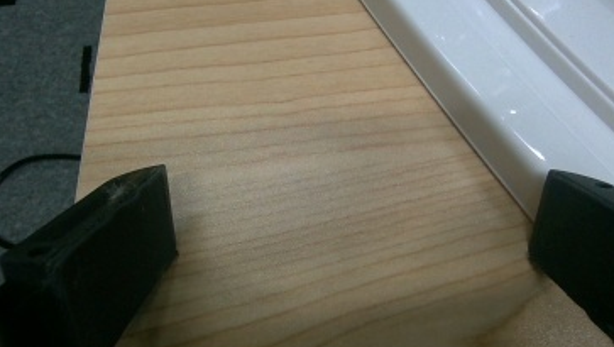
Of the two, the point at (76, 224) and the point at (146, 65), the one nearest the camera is the point at (76, 224).
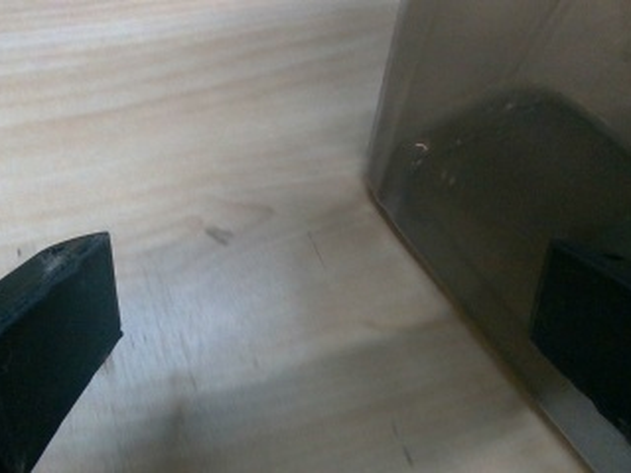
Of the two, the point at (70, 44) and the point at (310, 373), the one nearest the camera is the point at (310, 373).
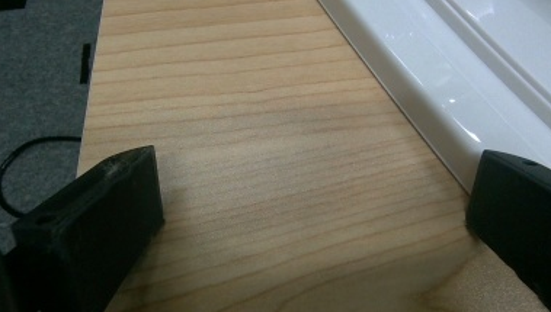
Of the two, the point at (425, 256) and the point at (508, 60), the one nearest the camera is the point at (425, 256).
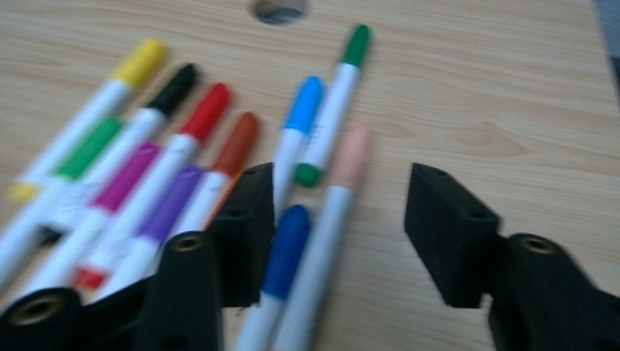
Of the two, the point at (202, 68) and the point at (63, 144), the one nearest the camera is the point at (63, 144).
